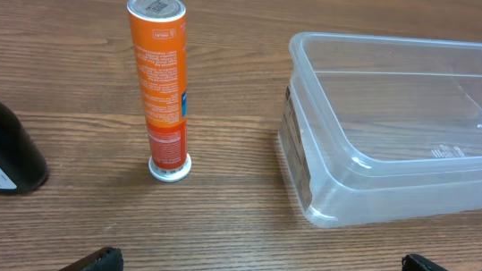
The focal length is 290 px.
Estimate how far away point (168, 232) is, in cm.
21.2
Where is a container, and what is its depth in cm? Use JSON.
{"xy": [411, 131], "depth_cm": 33.0}
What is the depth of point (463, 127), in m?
0.351
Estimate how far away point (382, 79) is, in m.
0.259
